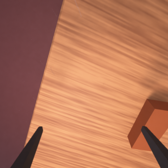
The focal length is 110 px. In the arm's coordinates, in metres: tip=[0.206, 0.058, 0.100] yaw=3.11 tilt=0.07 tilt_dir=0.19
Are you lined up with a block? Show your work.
Block: pixel (153, 120)
Where the gripper would land: (91, 103)
Gap right in the image ≈ 0.072 m
Gap up in the image ≈ -0.007 m
Image right, in the arm's axes = (cos(yaw), sin(yaw)) = (cos(3.11), sin(3.11)) = (-1.000, 0.032)
Image up, in the arm's axes = (-sin(yaw), cos(yaw)) = (-0.032, -1.000)
Move = gap right * image right + gap up * image up = 0.072 * (-1.000, 0.032) + (-0.007) * (-0.032, -1.000) = (-0.072, 0.009) m
New position = tip + move = (0.206, 0.058) + (-0.072, 0.009) = (0.134, 0.067) m
Distance to move = sqrt((-0.072)^2 + 0.009^2) = 0.073 m
Lined up (within 0.02 m)? 0.073 >= 0.02, so no
